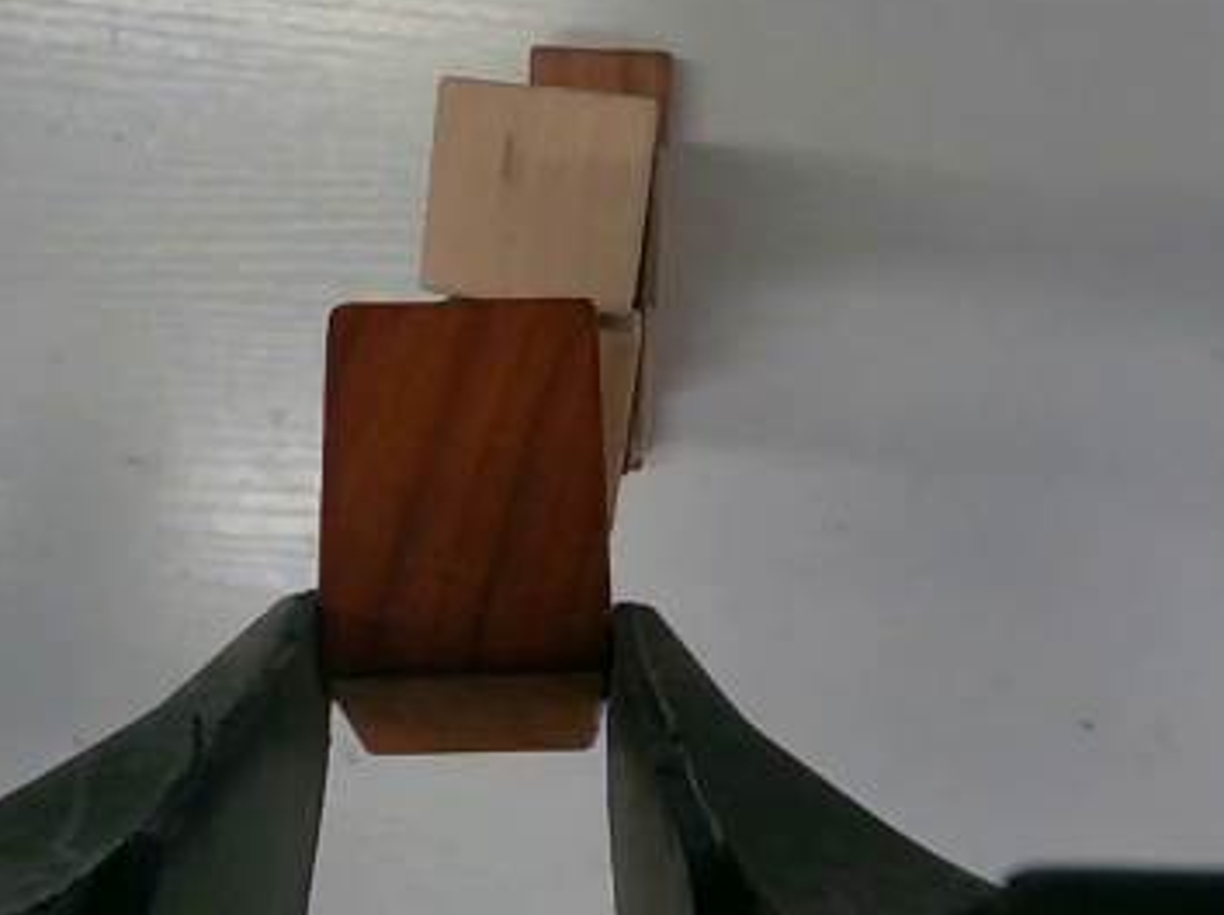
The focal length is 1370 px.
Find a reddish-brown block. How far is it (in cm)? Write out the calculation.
Location: (462, 459)
Opposite edges: (459, 301), (466, 672)
Size in the image = √((466 − 459)² + (672 − 301)²) = 371 px
True size ≈ 4.0 cm
Distance = focal length × true size ÷ size in the image = 1370 × 4.0 ÷ 371 = 14.8 cm
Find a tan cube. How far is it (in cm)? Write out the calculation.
Location: (539, 178)
Opposite edges: (432, 184), (646, 207)
Size in the image = √((646 − 432)² + (207 − 184)²) = 215 px
True size ≈ 3.0 cm
Distance = focal length × true size ÷ size in the image = 1370 × 3.0 ÷ 215 = 19.1 cm
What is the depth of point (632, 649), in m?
0.128
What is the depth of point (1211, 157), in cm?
28.7
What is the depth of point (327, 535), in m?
0.140
